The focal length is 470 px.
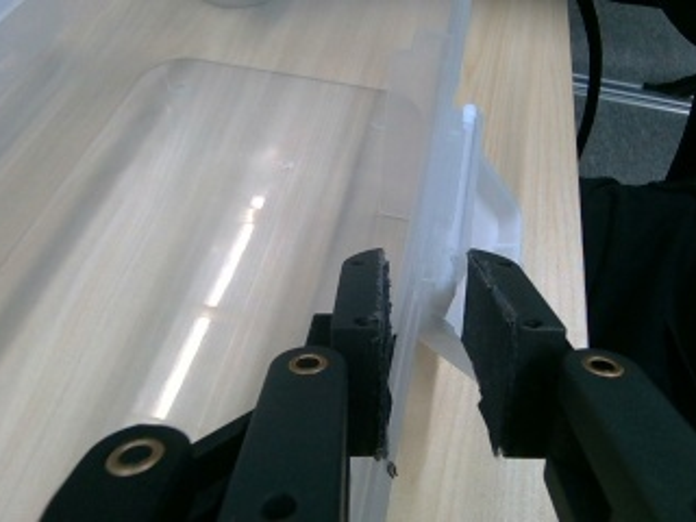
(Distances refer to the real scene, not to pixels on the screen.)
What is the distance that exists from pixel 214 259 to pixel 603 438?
0.195 m

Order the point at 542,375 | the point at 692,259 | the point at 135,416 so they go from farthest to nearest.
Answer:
the point at 692,259 → the point at 135,416 → the point at 542,375

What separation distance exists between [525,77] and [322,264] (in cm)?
19.0

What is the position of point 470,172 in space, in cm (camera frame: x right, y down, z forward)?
(3.1, -2.2, 11.6)

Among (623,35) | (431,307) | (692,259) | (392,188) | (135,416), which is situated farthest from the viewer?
(623,35)

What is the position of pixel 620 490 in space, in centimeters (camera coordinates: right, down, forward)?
(3.1, 2.6, 5.0)

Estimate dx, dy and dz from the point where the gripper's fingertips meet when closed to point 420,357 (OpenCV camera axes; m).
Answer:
(0.013, 0.034, 0.088)

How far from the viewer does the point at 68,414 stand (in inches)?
7.47

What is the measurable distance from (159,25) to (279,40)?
81 mm

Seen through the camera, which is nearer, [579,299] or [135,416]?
[135,416]

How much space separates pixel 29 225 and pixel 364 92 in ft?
0.624

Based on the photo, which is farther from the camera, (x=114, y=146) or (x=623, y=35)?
(x=623, y=35)

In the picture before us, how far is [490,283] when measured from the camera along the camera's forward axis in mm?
87

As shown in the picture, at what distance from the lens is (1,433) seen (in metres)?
0.186

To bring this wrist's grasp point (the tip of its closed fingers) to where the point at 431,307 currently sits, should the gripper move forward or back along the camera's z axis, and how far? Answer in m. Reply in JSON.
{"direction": "back", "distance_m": 0.018}

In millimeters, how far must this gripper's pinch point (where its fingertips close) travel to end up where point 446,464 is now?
99

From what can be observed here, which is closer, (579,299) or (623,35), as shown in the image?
(579,299)

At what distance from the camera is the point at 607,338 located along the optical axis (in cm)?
29.1

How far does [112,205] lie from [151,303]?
0.062m

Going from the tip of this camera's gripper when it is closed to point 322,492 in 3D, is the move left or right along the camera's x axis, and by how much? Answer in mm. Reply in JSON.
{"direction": "left", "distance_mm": 21}

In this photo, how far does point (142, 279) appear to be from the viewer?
8.68 inches

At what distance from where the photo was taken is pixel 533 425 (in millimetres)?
76

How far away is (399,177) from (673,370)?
7.64 inches

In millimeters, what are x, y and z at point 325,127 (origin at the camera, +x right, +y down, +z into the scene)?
(-12, -77, 272)

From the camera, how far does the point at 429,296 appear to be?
9.3 centimetres

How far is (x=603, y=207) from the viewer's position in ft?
1.116

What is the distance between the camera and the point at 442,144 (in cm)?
11.4
